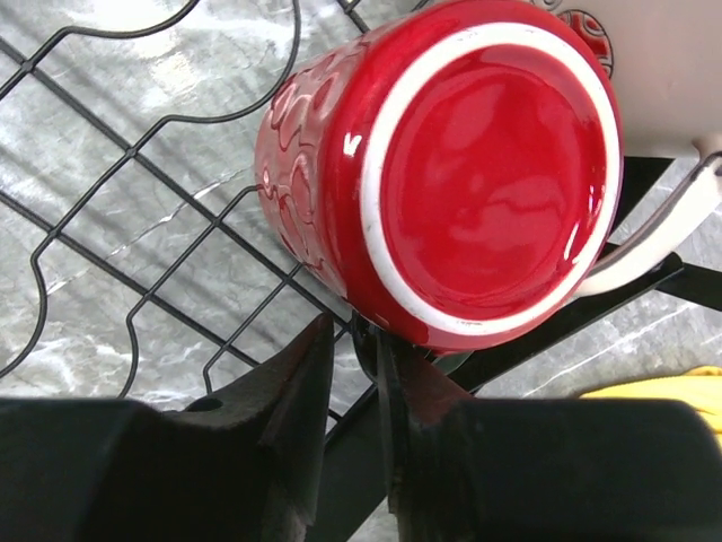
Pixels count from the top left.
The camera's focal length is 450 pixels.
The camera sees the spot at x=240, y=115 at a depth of 18 centimeters.
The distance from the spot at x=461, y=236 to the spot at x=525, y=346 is 7 centimeters.
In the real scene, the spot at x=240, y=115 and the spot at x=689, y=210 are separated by 16 centimeters, point to point.
